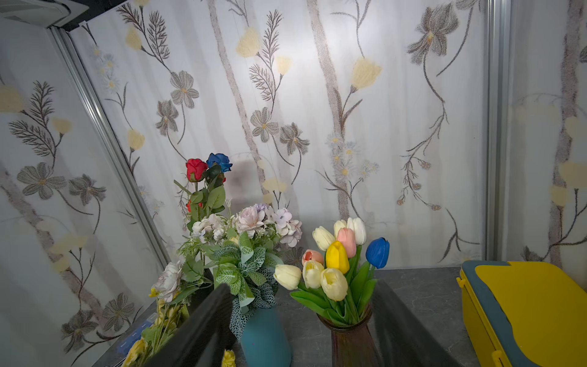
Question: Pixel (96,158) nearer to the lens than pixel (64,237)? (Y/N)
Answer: N

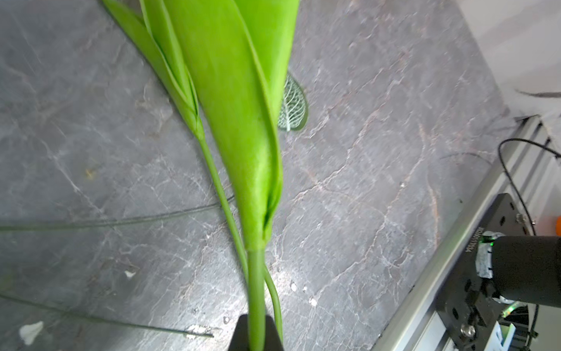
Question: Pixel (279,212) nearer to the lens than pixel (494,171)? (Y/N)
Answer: Y

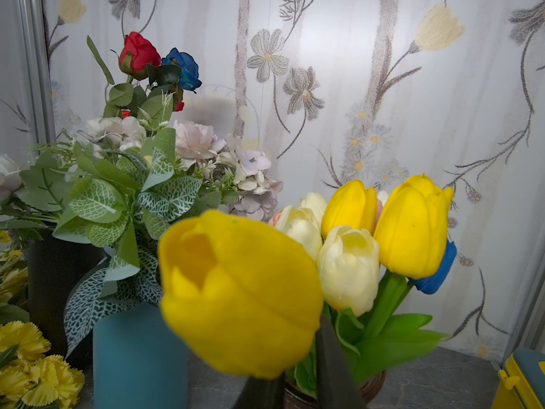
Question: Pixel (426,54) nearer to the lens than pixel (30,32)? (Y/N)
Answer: Y

